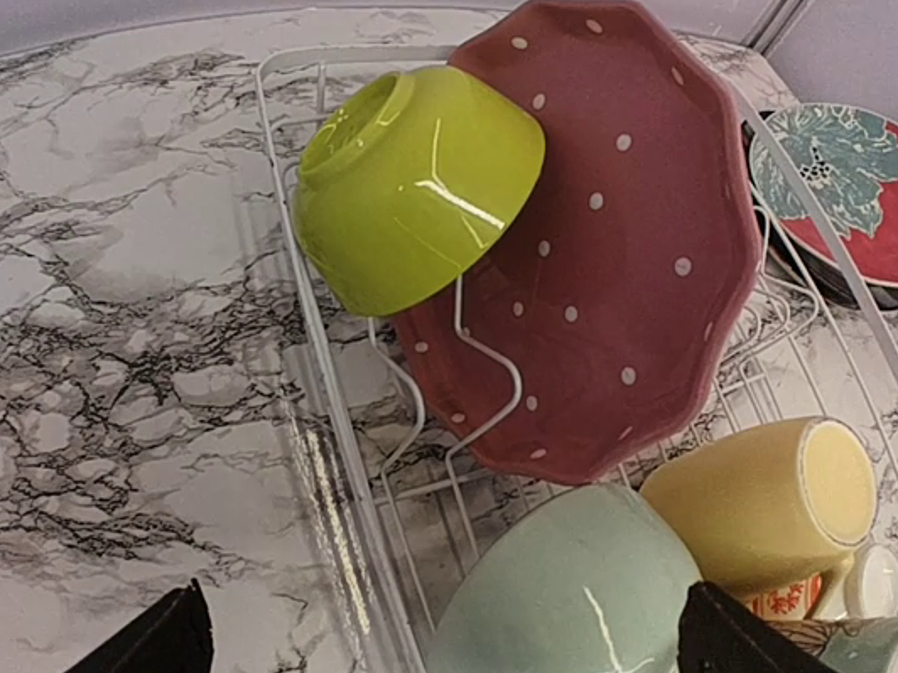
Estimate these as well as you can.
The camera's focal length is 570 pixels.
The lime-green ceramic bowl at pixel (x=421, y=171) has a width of 94 millimetres.
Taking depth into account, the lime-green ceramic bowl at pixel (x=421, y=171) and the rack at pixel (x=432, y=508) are 164 millimetres apart.
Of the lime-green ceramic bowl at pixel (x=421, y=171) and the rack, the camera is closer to the lime-green ceramic bowl.
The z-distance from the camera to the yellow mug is 190 millimetres.
